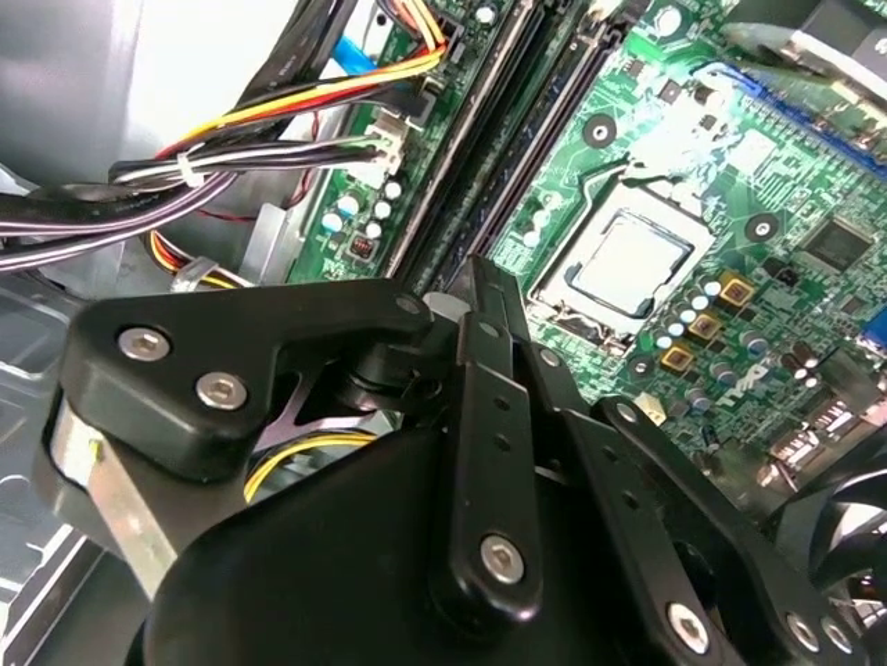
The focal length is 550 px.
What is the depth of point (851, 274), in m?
0.217
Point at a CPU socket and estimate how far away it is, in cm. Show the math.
Pixel: (635, 246)
Opposite edges: (583, 336), (662, 195)
Size in the image = √((662 − 583)² + (336 − 195)²) = 162 px
Actual size ≈ 6.5 cm
Distance = focal length × actual size / size in the image = 550 × 6.5 / 162 = 22.1 cm
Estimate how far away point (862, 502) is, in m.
0.197
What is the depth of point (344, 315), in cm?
10.1
